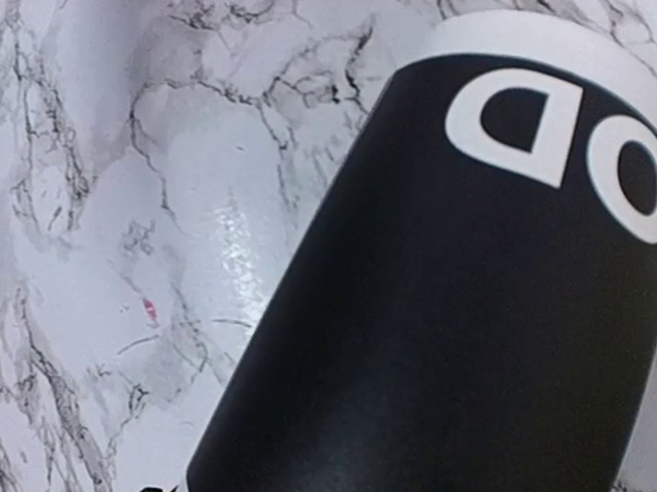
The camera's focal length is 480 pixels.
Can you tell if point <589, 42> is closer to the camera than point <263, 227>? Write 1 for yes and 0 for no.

1

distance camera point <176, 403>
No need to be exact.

6 inches

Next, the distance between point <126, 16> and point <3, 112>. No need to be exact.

4 inches

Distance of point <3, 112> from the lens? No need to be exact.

8 inches

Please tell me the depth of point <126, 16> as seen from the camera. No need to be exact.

7 inches

